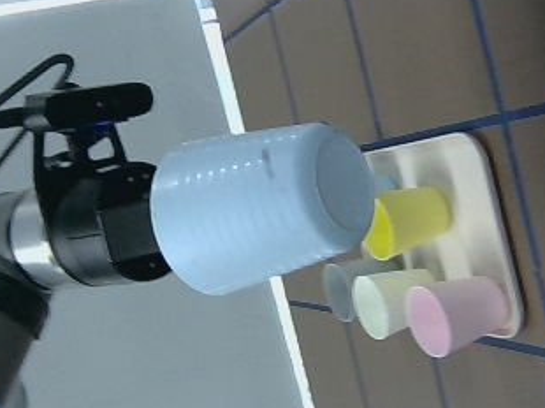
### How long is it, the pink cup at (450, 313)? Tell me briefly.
10.5 centimeters end to end.

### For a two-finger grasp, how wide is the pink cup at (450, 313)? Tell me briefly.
6.5 centimeters wide.

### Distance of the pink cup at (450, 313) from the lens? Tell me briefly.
Approximately 82.3 centimeters.

